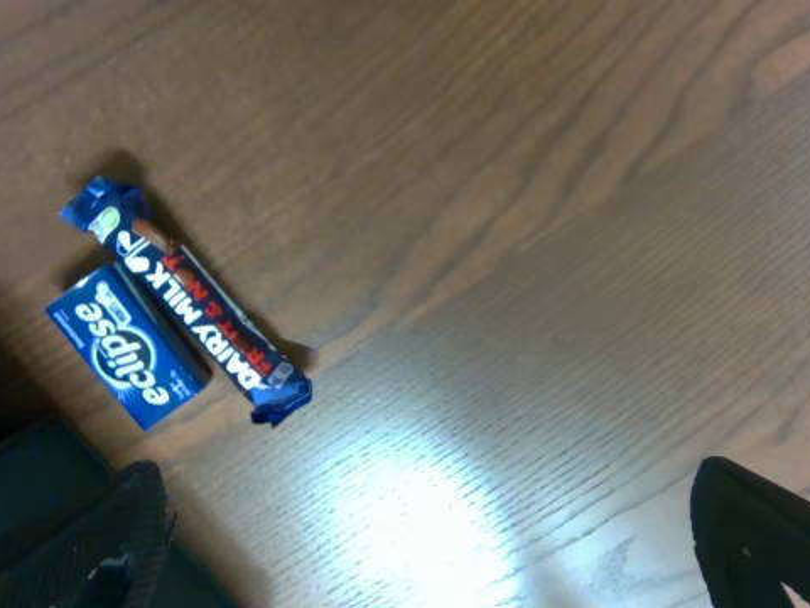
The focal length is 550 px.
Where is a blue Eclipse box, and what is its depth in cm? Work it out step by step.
Pixel: (129, 345)
Edges: (79, 282), (177, 405)
Size in the image = √((177 − 79)² + (405 − 282)²) = 157 px
True size ≈ 7.5 cm
Depth = focal length × true size / size in the image = 550 × 7.5 / 157 = 26.3 cm
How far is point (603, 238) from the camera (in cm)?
29.3
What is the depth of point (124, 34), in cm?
26.4
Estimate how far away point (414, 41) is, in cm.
27.2
